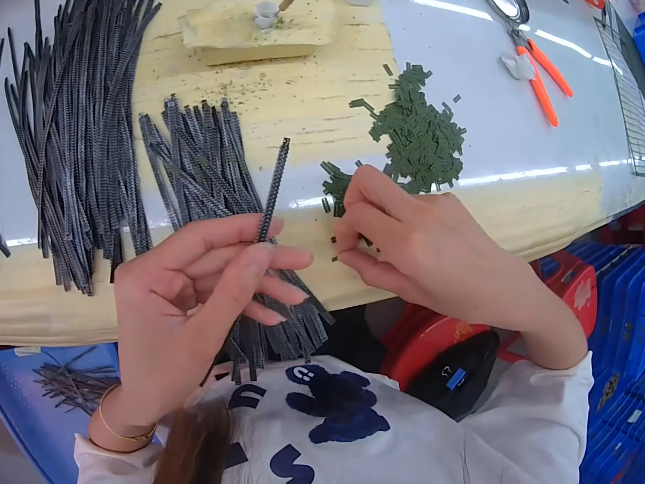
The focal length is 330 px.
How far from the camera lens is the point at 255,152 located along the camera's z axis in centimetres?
21.4

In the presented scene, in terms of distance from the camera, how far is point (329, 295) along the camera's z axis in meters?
0.24

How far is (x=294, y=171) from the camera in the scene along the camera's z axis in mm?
222

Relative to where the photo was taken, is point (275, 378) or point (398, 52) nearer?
point (398, 52)

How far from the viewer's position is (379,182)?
0.20 metres

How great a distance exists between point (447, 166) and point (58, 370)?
0.69 meters

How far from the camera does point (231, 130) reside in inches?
8.00

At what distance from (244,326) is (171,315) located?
0.255ft

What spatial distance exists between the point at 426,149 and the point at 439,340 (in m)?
0.53

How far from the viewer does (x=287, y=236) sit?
22.4 centimetres

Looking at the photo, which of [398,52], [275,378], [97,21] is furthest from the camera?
[275,378]

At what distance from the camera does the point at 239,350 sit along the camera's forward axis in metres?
0.22

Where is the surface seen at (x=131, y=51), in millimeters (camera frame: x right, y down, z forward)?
(-132, -134, 175)

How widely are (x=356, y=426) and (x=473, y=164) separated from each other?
0.24 metres

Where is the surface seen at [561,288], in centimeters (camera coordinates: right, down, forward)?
(73.1, 15.7, 80.2)

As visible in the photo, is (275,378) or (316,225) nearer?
(316,225)

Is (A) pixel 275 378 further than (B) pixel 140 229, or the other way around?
(A) pixel 275 378

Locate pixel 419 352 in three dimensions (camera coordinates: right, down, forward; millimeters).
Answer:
(205, 231, 642)

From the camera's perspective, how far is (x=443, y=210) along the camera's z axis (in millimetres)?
183

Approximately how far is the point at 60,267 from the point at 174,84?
157 millimetres

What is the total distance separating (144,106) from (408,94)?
0.20m

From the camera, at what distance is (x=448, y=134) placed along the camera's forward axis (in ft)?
0.82

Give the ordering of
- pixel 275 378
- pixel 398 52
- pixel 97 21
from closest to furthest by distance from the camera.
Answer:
pixel 97 21, pixel 398 52, pixel 275 378
